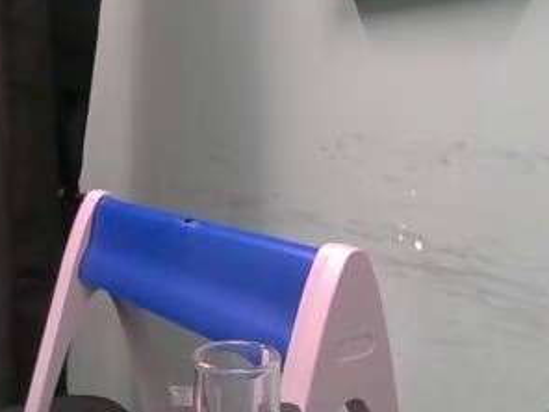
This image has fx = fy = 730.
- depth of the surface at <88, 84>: 1.209 m.
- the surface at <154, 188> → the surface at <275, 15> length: 0.428 m.
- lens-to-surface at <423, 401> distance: 0.851 m.
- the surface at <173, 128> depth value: 1.234 m.
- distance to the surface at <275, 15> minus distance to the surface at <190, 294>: 0.528 m.
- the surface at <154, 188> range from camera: 1.293 m.
